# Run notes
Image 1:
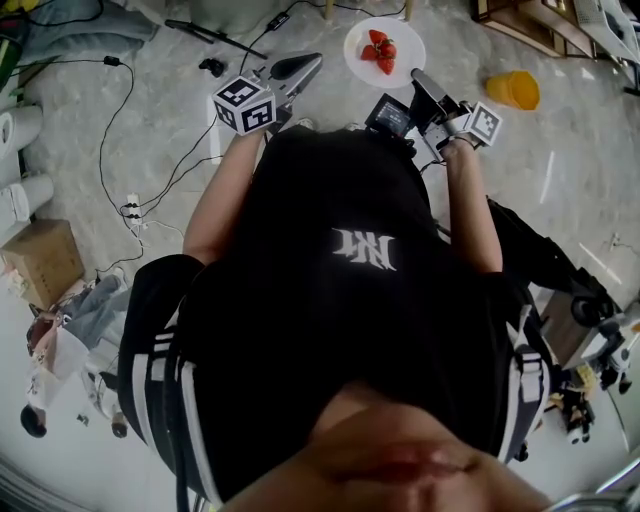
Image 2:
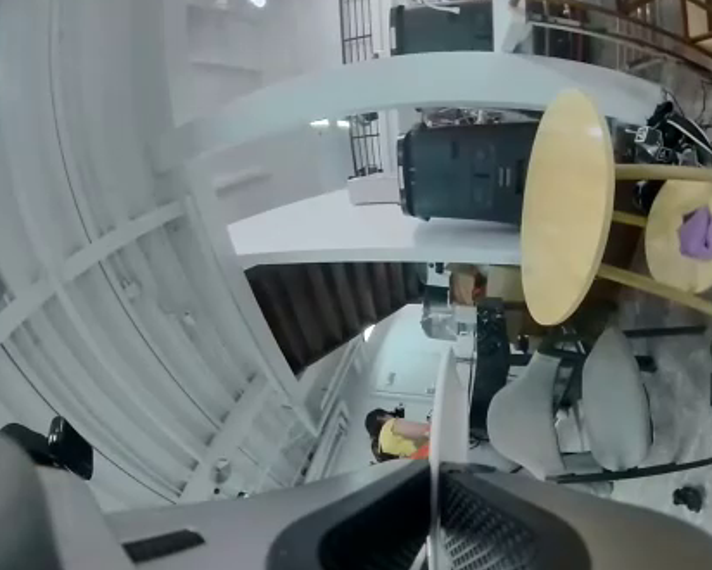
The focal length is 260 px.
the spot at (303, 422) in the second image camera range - 2.666 metres
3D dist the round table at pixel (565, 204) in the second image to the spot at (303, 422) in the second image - 2.967 metres
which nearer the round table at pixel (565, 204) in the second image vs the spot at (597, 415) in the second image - the round table at pixel (565, 204) in the second image
